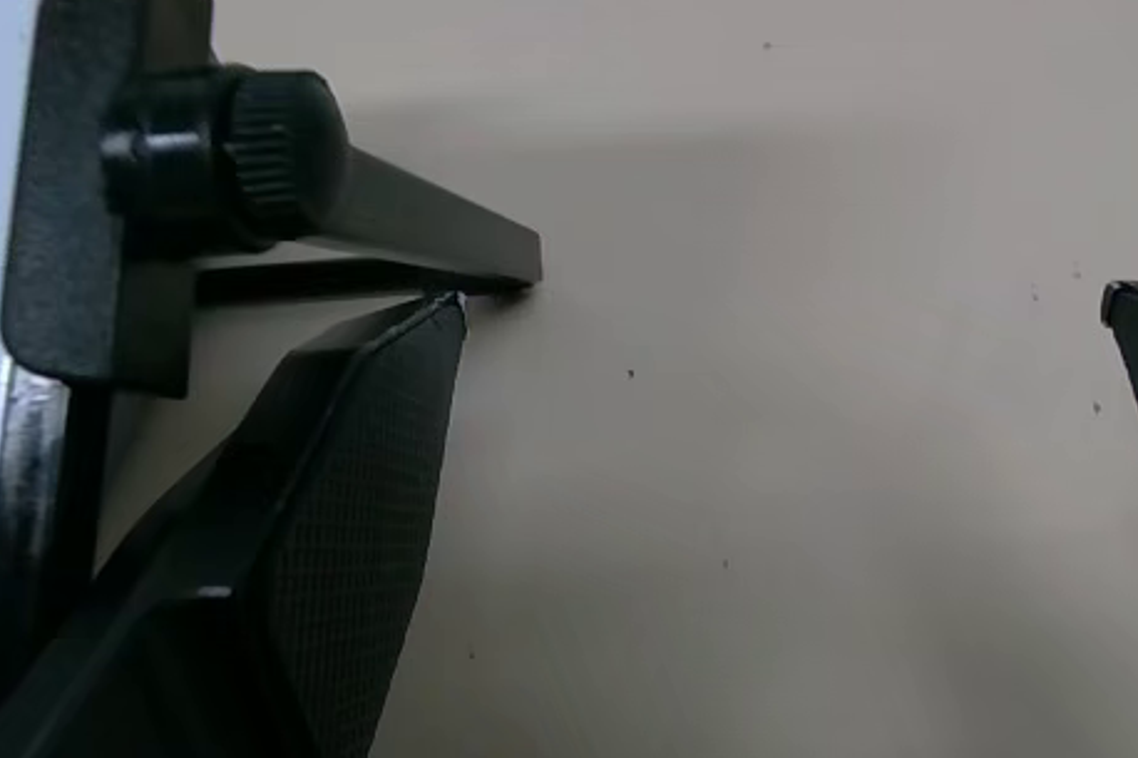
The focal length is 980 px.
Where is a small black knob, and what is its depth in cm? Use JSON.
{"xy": [286, 147], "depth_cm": 8.1}
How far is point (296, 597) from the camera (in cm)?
6.3
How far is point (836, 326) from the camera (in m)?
0.172
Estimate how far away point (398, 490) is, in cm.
8.1
